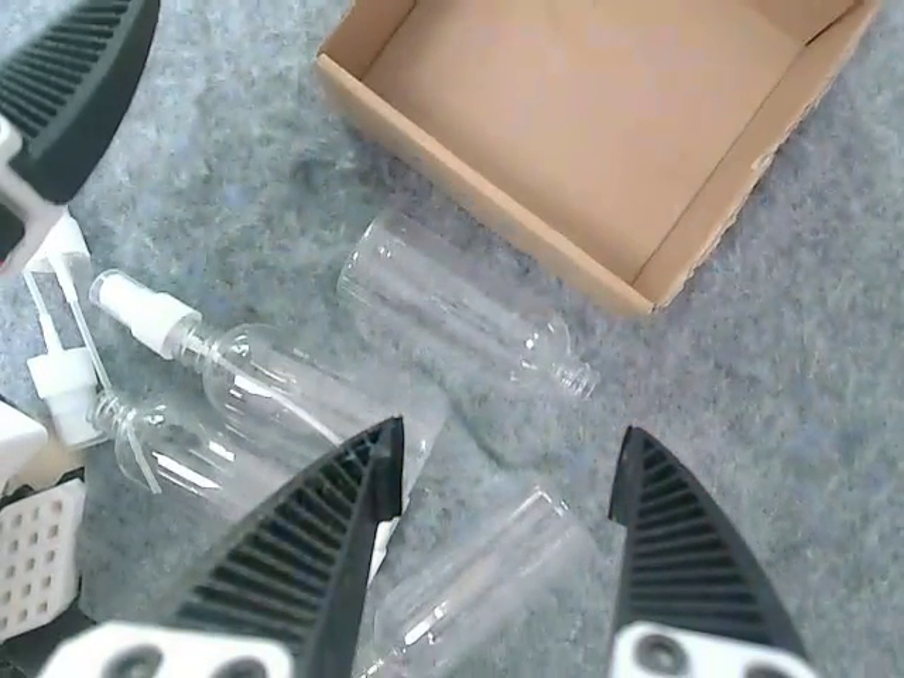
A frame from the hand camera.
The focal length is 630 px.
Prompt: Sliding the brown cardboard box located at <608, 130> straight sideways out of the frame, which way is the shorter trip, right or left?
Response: right

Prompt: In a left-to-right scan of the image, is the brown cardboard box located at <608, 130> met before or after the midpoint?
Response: after

